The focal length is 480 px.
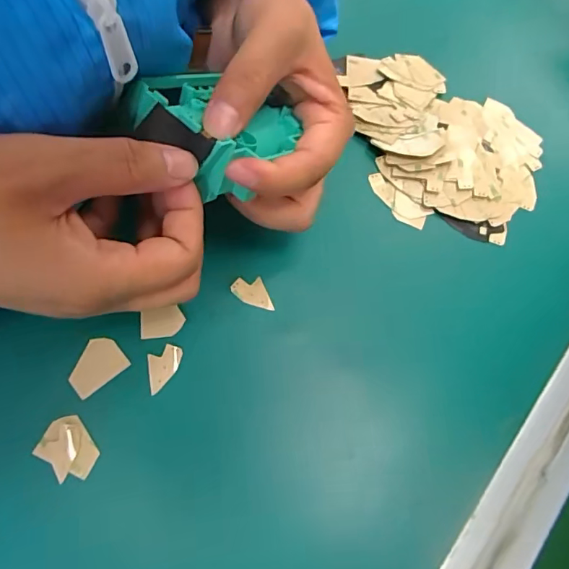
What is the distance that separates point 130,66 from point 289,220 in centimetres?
10.2

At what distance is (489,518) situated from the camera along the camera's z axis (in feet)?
0.804

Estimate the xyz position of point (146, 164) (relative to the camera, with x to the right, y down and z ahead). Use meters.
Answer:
(-0.053, -0.046, 0.182)

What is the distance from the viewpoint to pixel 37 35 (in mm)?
158

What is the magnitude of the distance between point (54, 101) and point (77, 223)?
0.045m

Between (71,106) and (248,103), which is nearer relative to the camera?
(71,106)

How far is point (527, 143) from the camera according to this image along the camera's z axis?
32.8cm

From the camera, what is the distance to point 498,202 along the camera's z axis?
305 mm

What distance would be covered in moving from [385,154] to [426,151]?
0.025m

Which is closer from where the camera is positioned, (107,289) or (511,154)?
(107,289)

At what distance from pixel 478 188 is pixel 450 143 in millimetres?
34

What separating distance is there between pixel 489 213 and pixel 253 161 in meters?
0.174

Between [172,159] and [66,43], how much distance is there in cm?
5.2

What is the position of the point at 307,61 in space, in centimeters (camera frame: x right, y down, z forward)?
(1.1, -10.5, 22.5)

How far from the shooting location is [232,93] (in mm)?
199

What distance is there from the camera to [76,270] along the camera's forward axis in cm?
17.0

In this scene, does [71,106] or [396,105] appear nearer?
[71,106]

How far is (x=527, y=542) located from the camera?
247 mm

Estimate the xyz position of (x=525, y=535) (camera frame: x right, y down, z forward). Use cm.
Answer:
(12.5, 13.0, 24.8)

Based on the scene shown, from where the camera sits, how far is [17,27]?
0.155 m

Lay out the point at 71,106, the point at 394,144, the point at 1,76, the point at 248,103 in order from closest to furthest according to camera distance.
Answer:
the point at 1,76 → the point at 71,106 → the point at 248,103 → the point at 394,144

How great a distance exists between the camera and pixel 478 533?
243 millimetres

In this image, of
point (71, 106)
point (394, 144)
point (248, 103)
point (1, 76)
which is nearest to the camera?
point (1, 76)
